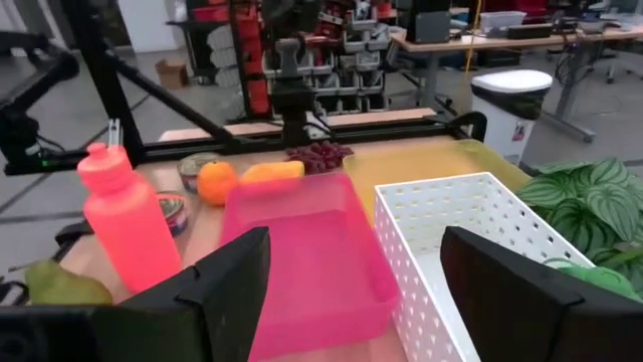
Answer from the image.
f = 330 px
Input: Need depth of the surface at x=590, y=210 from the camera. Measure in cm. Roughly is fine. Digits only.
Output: 34
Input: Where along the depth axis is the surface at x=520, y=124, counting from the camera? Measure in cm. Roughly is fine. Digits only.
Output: 198
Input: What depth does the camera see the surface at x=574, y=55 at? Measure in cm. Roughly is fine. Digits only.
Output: 246
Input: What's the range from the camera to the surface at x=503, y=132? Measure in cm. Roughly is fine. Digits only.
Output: 201
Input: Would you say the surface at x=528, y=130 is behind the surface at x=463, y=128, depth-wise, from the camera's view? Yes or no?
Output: yes
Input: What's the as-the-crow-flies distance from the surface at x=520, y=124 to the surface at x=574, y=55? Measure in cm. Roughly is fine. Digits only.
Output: 104
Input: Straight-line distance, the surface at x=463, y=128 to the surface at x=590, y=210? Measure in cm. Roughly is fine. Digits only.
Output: 48
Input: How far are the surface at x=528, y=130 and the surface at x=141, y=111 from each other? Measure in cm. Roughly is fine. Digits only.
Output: 355
